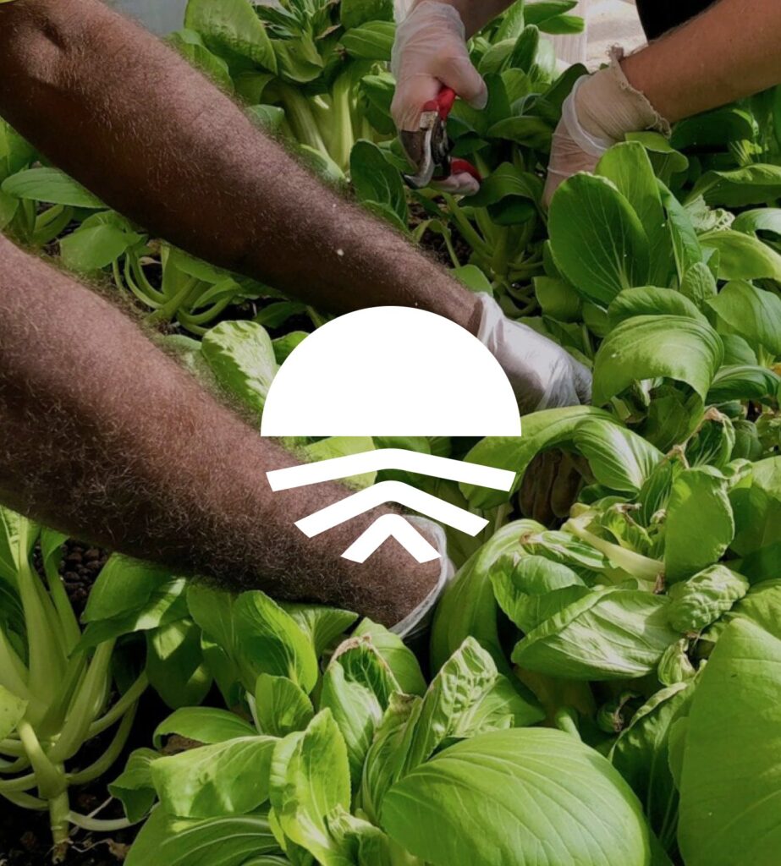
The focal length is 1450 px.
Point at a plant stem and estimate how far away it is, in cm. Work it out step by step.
Location: (84, 705)
Opposite edges: (59, 761), (112, 640)
Apparent size = sqrt((112 - 59)**2 + (761 - 640)**2) = 132 px
Real size ~ 10.5 cm
Depth = focal length * real size / apparent size = 1450 * 10.5 / 132 = 115.3 cm
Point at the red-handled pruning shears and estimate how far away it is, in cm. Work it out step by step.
Location: (433, 145)
Opposite edges: (427, 185), (442, 86)
Apparent size = sqrt((442 - 427)**2 + (185 - 86)**2) = 100 px
Real size ~ 9.6 cm
Depth = focal length * real size / apparent size = 1450 * 9.6 / 100 = 139.2 cm
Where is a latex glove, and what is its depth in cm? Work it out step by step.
Location: (596, 123)
Opposite edges: (542, 203), (629, 83)
Apparent size = sqrt((629 - 542)**2 + (203 - 83)**2) = 148 px
Real size ~ 14.6 cm
Depth = focal length * real size / apparent size = 1450 * 14.6 / 148 = 143.0 cm
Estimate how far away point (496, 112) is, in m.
1.525
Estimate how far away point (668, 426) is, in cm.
112.5
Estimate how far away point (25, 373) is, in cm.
90.5
